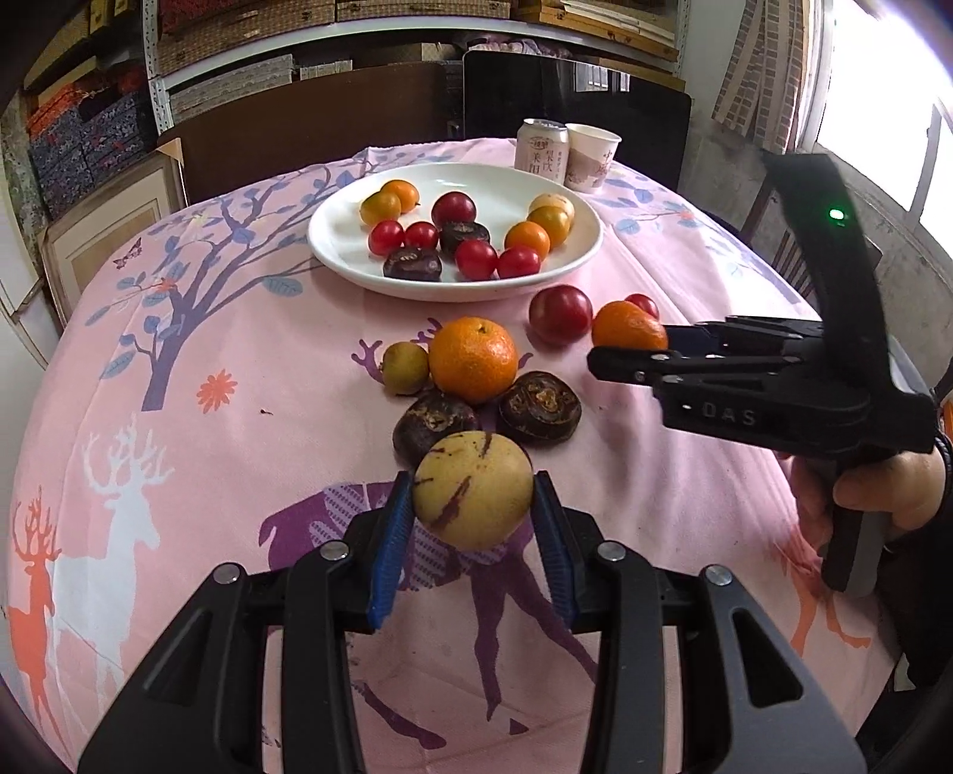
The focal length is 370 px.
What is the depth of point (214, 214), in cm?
36.1
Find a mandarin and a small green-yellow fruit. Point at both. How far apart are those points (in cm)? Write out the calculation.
Mandarin: pixel (474, 359), depth: about 17.5 cm
Small green-yellow fruit: pixel (405, 368), depth: about 19.0 cm
Gap across the image: about 3.6 cm
Depth gap = 19.0 - 17.5 = 1.5 cm
Straight-line distance = sqrt(gap across the image^2 + depth gap^2) = sqrt(3.6^2 + 1.5^2) = 3.9 cm
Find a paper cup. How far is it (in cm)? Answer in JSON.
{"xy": [591, 156], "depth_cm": 36.4}
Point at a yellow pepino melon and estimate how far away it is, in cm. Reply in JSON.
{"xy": [474, 492], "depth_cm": 10.3}
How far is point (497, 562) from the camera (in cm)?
15.2
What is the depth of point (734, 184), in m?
1.047
